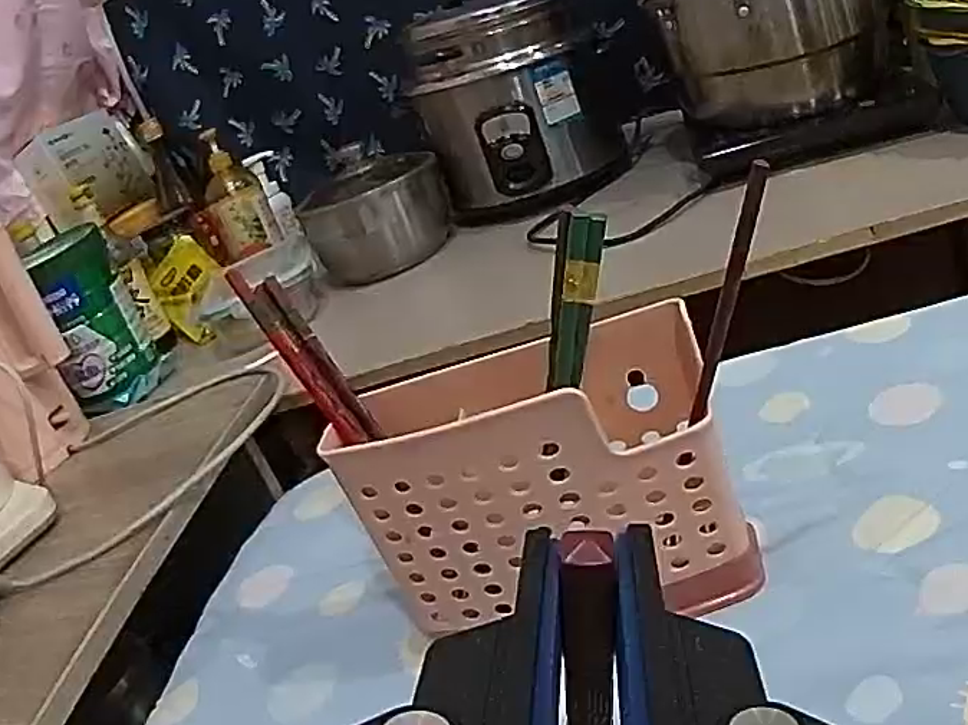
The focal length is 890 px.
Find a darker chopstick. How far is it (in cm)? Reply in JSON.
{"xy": [756, 181], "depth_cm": 37.0}
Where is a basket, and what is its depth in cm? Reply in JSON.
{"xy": [484, 461], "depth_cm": 40.3}
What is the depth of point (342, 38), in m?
1.258
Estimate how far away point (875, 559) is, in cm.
42.6
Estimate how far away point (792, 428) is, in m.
0.561
